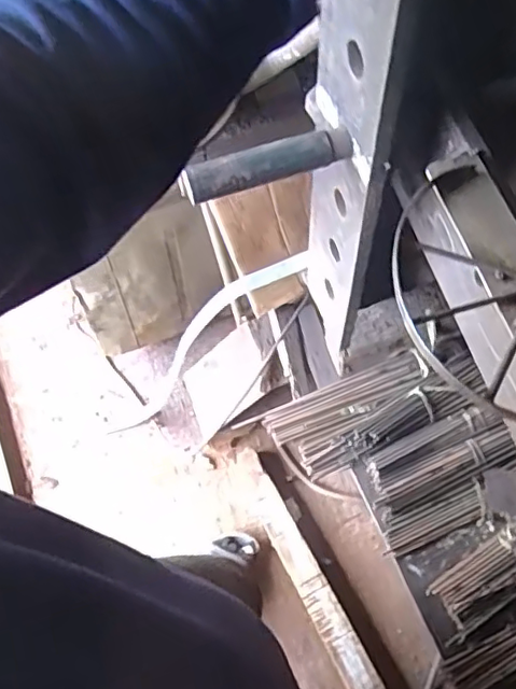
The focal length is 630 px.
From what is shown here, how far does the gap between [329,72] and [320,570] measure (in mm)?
998

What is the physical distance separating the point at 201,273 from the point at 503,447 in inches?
26.80

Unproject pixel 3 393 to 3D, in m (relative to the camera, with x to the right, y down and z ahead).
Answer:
(-0.575, 0.109, 1.501)

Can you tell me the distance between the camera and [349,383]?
1044 millimetres

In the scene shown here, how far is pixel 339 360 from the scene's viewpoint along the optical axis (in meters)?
1.031

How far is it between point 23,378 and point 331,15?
121.8cm

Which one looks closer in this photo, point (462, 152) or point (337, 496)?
point (462, 152)

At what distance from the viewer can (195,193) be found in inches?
22.35

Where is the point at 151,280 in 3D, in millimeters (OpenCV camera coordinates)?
(-212, -129, 1285)

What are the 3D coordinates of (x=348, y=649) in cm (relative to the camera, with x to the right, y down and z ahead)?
(17.0, 56.5, 119.8)

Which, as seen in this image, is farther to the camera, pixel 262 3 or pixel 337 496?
pixel 337 496

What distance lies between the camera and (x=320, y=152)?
0.574 meters

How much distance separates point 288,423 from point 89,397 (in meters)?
0.653

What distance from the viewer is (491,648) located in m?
0.866

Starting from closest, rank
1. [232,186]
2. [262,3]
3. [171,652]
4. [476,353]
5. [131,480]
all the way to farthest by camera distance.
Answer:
[262,3]
[171,652]
[232,186]
[476,353]
[131,480]

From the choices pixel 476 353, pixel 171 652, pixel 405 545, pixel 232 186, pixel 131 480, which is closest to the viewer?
pixel 171 652

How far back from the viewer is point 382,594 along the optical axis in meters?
1.276

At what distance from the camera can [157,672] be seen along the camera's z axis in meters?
0.508

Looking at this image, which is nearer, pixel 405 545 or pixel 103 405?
pixel 405 545

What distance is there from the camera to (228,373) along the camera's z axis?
1305 mm

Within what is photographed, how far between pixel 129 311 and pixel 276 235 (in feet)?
1.262

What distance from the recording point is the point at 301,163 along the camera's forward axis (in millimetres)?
580

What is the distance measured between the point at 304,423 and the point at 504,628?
397 millimetres
